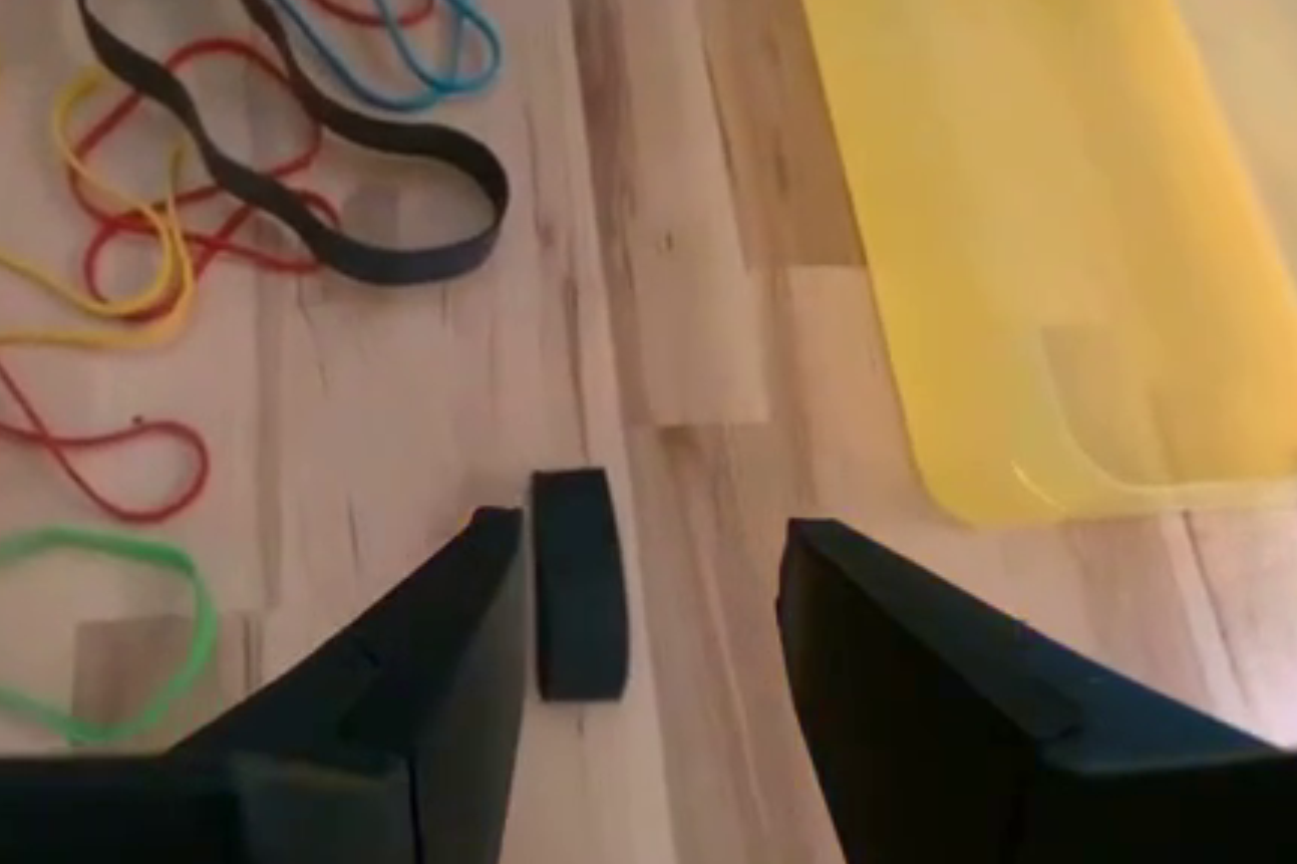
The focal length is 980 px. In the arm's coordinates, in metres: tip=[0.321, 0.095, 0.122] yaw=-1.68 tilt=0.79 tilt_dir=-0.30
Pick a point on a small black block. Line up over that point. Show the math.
Small black block: at (579, 582)
Spot straight below the gripper: (509, 674)
Offset right in the picture ≈ 0.013 m
Offset up in the picture ≈ 0.019 m
Picture right, in the arm's axes = (cos(yaw), sin(yaw)) = (cos(-1.68), sin(-1.68)) = (-0.109, -0.994)
Picture up, in the arm's axes = (-sin(yaw), cos(yaw)) = (0.994, -0.109)
Move = offset right × picture right + offset up × picture up = 0.013 × (-0.109, -0.994) + 0.019 × (0.994, -0.109) = (0.017, -0.015) m
Target = tip + move = (0.321, 0.095) + (0.017, -0.015) = (0.338, 0.080) m
Length of the move = √(0.017² + (-0.015)²) = 0.023 m
Already lined up (within 0.02 m)? 0.023 ≥ 0.02, so no
